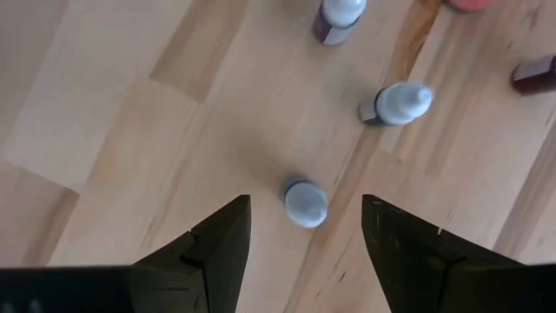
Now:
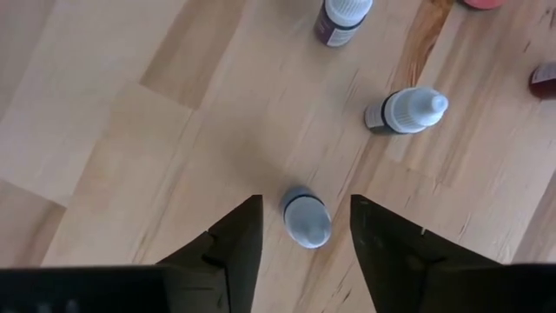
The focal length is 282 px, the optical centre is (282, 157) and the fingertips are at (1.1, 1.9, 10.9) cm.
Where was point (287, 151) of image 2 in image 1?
[286, 143]
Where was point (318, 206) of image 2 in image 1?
[315, 191]
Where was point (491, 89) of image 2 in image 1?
[477, 85]
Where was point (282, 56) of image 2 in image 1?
[282, 54]
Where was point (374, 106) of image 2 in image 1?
[367, 100]
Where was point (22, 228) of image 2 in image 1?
[38, 213]
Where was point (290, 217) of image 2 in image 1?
[289, 201]
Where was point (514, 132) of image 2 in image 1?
[498, 125]
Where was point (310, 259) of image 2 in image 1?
[309, 239]
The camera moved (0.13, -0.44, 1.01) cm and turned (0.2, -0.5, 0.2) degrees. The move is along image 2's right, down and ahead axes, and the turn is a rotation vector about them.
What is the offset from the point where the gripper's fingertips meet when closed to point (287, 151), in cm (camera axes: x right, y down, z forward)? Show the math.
In image 1: (286, 143)
Lens distortion: small
With the camera's turn undone = (286, 143) rotated by (-0.2, 0.5, -0.2) degrees = (288, 144)
Shift in y = 144 − 151 = -7 px, too small to triangulate
Depth ≈ 14.0 cm
Right of the camera = (x − centre x) × depth / focal length = (287 − 282) × 14.0 / 282 = 0.2 cm
Down from the camera = (y − centre y) × depth / focal length = (151 − 157) × 14.0 / 282 = -0.3 cm
From the fingertips = (right, down, depth) − fingertips = (0.2, -0.3, 14.0) − (1.1, 1.9, 10.9) = (-0.9, -2.2, 3.1) cm
If I closed now, would that point be between the fingertips? no
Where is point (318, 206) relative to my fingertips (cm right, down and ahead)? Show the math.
In image 1: (315, 191)
Lens distortion: small
With the camera's turn undone = (315, 191) rotated by (-0.2, 0.5, -0.2) degrees = (318, 192)
Shift in y = 192 − 206 = -14 px
Pixels from centre = 192 − 157 = 35 px
Depth = (focal length × move down − pixels from centre × move ahead) / shift = (282 × (-0.44) − 35 × 1.01) / (-14) = (-124.08 − 35.35) / (-14) = -159.43 / (-14) = 11.4 cm
Right of the camera = (x − centre x) × depth / focal length = (318 − 282) × 11.4 / 282 = 1.5 cm
Down from the camera = (y − centre y) × depth / focal length = (206 − 157) × 11.4 / 282 = 2.0 cm
From the fingertips = (right, down, depth) − fingertips = (1.5, 2.0, 11.4) − (1.1, 1.9, 10.9) = (0.4, 0.1, 0.5) cm
If I closed now, would that point be between the fingertips? yes
